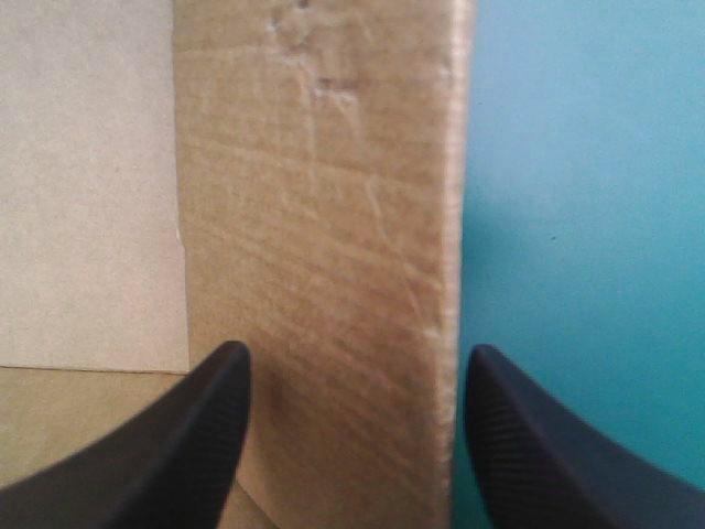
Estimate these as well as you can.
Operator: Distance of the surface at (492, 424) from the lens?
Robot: Maybe 9.9 cm.
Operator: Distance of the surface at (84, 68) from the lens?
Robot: Maybe 18.9 cm.
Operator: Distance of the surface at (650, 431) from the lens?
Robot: Maybe 19.8 cm.
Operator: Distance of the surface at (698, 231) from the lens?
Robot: Maybe 18.3 cm.
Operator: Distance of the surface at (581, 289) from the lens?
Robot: Maybe 19.1 cm.
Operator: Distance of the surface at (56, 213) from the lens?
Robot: Maybe 20.0 cm.
